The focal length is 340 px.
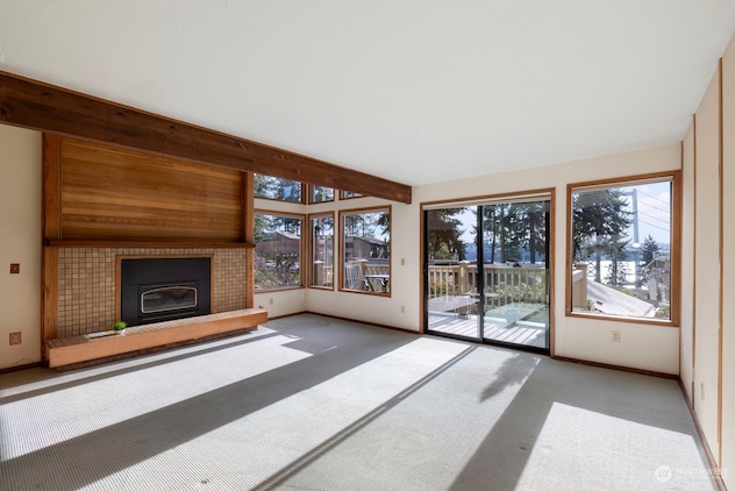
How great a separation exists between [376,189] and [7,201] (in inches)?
156

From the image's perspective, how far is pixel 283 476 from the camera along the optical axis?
1.91 m

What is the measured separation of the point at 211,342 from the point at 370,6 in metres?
4.48

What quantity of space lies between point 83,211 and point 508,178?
5102 mm

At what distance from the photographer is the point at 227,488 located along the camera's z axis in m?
1.82

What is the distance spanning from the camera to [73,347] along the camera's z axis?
138 inches

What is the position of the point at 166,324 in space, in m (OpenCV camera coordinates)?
(-2.56, 1.01, 4.40)

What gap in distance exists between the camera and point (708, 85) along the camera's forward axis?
2.13 metres

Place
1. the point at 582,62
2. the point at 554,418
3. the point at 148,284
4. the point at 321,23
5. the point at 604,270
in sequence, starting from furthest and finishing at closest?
the point at 148,284 → the point at 604,270 → the point at 554,418 → the point at 582,62 → the point at 321,23

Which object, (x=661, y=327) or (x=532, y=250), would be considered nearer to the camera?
(x=661, y=327)

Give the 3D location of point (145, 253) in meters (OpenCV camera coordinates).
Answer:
(-2.82, 0.10, 4.38)

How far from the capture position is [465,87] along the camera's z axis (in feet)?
7.15

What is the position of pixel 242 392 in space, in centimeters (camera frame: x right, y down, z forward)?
(-110, 129, 302)

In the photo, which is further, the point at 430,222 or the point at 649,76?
the point at 430,222

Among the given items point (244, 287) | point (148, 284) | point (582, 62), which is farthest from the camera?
point (244, 287)

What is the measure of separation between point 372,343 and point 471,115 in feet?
10.2

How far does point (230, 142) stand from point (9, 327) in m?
3.02

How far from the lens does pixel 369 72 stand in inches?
79.2

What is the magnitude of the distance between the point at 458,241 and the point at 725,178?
3.15m

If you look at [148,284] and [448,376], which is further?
[148,284]

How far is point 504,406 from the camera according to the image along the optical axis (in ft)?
9.02

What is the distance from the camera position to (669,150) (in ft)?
11.0

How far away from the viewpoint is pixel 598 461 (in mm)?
2051
